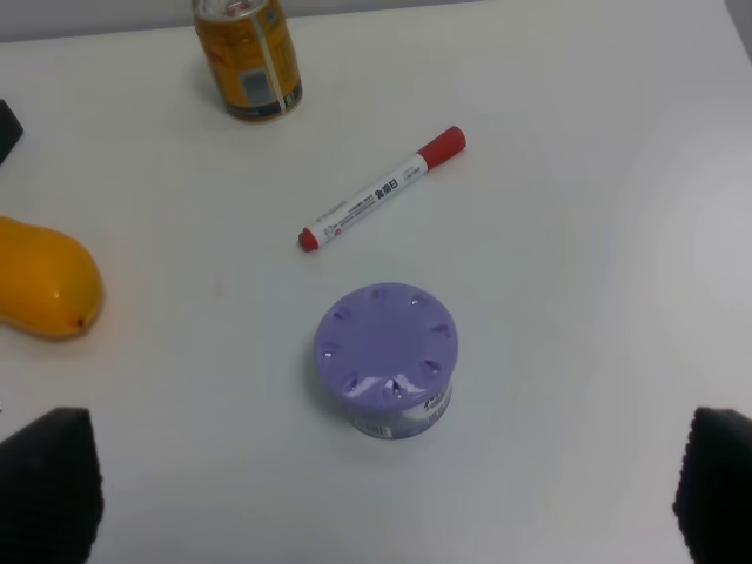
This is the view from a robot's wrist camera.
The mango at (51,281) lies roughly 14.1 in from the fingertips.
